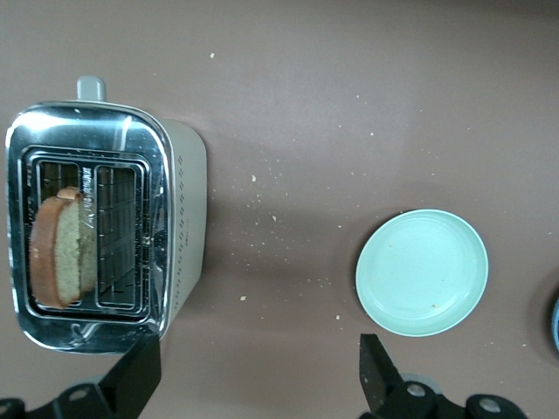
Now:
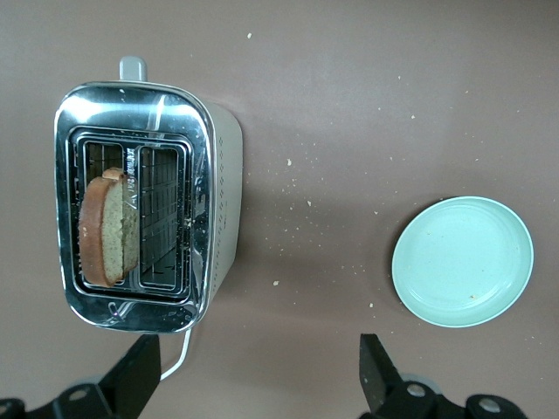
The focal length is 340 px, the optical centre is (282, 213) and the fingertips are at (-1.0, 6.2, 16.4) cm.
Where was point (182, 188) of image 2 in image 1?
[140, 206]
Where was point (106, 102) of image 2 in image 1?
[61, 122]
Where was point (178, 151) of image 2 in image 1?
[135, 170]
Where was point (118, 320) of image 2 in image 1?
[82, 342]
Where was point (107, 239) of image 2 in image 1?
[61, 260]
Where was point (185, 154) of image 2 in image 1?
[143, 172]
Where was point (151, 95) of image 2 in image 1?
[108, 115]
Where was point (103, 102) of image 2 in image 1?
[58, 122]
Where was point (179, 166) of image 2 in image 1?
[137, 185]
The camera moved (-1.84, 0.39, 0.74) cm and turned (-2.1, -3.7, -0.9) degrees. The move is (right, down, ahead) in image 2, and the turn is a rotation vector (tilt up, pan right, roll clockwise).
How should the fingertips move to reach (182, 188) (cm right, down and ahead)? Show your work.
Match in image 1: (140, 206)
Lens distortion: small
With the camera's turn undone = (140, 206) rotated by (2.1, 3.7, 0.9) degrees = (165, 192)
Shift in x = 165 - 182 = -17 px
Pixels from centre = 165 - 282 = -117 px
Depth = (focal length * move right - pixels from centre * move ahead) / shift = (340 * (-1.84) - (-117) * 0.74) / (-17) = (-625.6 - (-86.58)) / (-17) = -539.02 / (-17) = 31.7 cm
Right of the camera = (x - centre x) * depth / focal length = (182 - 282) * 31.7 / 340 = -9.3 cm
Down from the camera = (y - centre y) * depth / focal length = (188 - 213) * 31.7 / 340 = -2.3 cm
From the fingertips = (right, down, depth) - fingertips = (-9.3, -2.3, 31.7) - (-1.0, 6.2, 16.4) = (-8.3, -8.5, 15.3) cm
Between the fingers? no
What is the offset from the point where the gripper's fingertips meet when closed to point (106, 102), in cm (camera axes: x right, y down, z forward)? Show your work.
Match in image 1: (61, 122)
Lens distortion: small
With the camera's turn undone = (61, 122) rotated by (2.1, 3.7, 0.9) degrees = (90, 109)
Shift in x = 90 - 106 = -16 px
Pixels from centre = 90 - 282 = -192 px
Depth = (focal length * move right - pixels from centre * move ahead) / shift = (340 * (-1.84) - (-192) * 0.74) / (-16) = (-625.6 - (-142.08)) / (-16) = -483.52 / (-16) = 30.2 cm
Right of the camera ≈ -15.9 cm
Down from the camera ≈ -10.0 cm
From the fingertips = (right, down, depth) - fingertips = (-15.9, -10.0, 30.2) - (-1.0, 6.2, 16.4) = (-14.9, -16.2, 13.8) cm
Between the fingers? no
